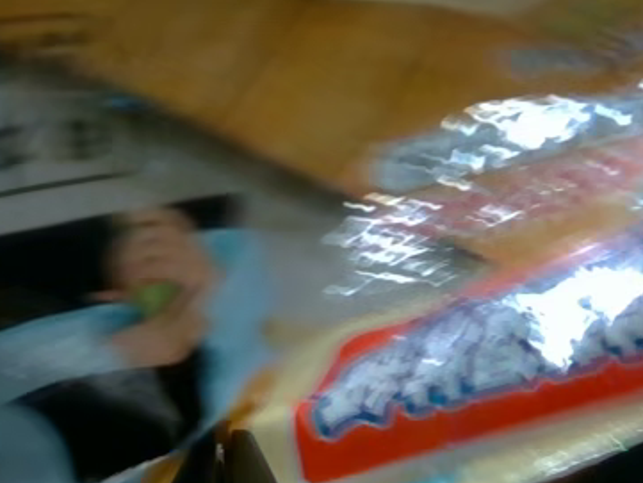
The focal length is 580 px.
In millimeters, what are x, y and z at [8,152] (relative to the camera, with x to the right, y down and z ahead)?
(-43, -12, 74)

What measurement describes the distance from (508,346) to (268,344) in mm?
52

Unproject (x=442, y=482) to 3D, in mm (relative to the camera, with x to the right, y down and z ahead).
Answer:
(23, 46, 114)

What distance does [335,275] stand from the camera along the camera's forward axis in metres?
0.107

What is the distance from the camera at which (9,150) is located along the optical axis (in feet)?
0.243

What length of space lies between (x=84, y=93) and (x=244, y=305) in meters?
0.043

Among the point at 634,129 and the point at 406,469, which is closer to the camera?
the point at 406,469

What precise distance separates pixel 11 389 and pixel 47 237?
24 mm

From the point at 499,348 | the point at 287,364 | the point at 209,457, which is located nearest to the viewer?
the point at 209,457

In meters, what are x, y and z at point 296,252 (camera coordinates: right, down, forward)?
(-0.005, 0.002, 0.103)

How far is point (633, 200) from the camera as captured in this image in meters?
0.139

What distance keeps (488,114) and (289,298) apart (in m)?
0.053

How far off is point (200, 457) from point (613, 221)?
0.346ft

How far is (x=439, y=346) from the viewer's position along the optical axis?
0.381ft

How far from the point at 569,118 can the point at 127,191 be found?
0.303 feet

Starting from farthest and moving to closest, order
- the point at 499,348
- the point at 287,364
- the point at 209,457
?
1. the point at 499,348
2. the point at 287,364
3. the point at 209,457

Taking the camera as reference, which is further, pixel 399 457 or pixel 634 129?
pixel 634 129

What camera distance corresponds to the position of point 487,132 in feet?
0.390

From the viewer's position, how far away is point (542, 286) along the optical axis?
0.130 meters

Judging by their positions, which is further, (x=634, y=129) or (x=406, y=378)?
(x=634, y=129)

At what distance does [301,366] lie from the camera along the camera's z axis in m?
0.103

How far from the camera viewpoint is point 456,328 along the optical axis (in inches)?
4.66

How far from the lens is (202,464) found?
3.01 inches
